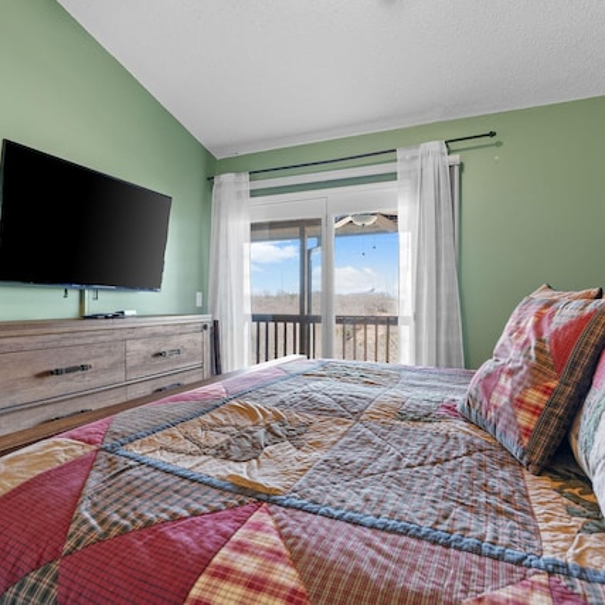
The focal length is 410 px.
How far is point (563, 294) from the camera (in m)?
1.229
